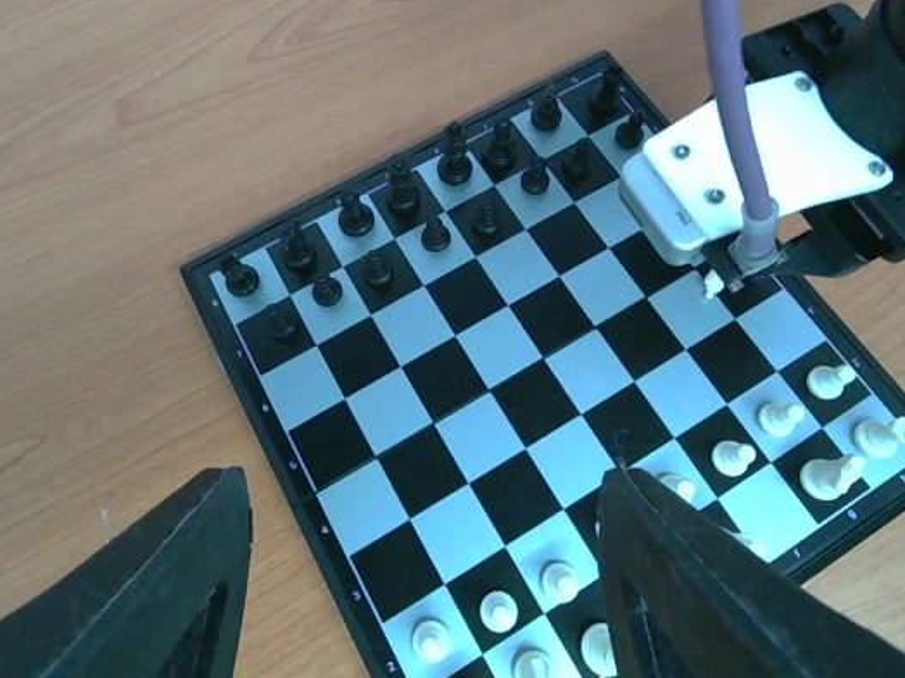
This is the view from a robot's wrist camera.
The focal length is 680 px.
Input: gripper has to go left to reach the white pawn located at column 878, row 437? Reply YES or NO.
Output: NO
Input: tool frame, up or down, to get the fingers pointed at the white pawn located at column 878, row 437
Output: down
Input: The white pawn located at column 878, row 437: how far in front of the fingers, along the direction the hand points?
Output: 17.1 cm
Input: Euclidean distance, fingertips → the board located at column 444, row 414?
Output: 23.4 cm
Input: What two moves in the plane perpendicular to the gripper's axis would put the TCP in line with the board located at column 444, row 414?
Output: right: 1.0 cm, down: 13.0 cm
